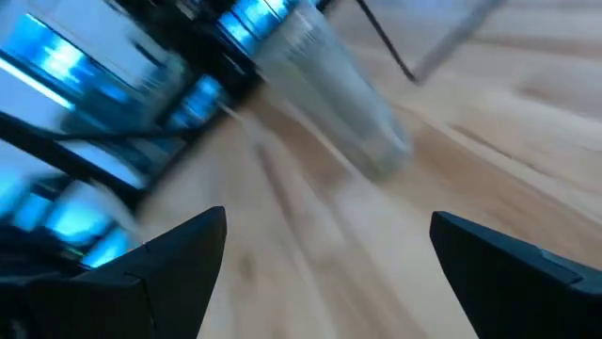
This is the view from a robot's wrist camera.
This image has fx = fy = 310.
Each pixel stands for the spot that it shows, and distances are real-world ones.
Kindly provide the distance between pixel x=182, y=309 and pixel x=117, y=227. 82.7 cm.
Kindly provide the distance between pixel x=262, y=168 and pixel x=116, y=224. 53.5 cm.
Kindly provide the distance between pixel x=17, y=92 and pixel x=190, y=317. 209.8 cm.
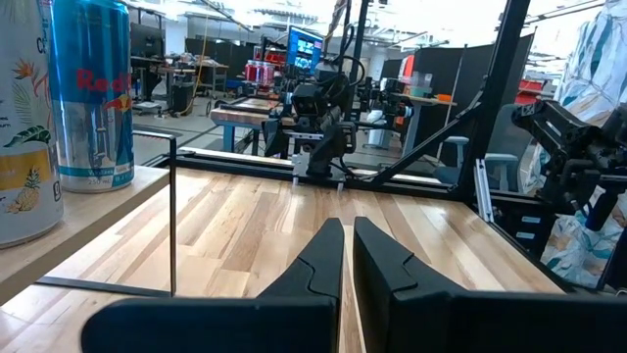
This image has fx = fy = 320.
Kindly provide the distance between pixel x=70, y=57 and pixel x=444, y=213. 69.7 cm.
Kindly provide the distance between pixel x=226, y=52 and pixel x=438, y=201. 433.5 cm.
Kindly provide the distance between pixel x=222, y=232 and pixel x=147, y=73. 498.9 cm.
